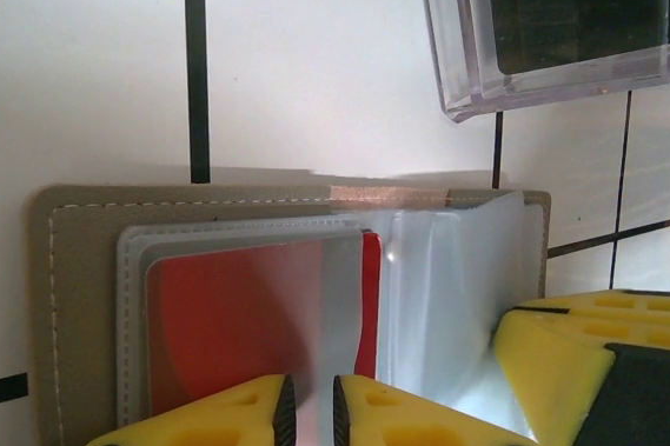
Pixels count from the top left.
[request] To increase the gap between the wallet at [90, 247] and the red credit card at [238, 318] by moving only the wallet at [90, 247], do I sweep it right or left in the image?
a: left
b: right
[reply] a
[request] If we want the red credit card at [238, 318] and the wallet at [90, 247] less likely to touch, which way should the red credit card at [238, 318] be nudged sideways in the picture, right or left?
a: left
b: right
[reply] b
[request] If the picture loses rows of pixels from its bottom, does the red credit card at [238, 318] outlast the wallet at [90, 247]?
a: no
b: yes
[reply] a
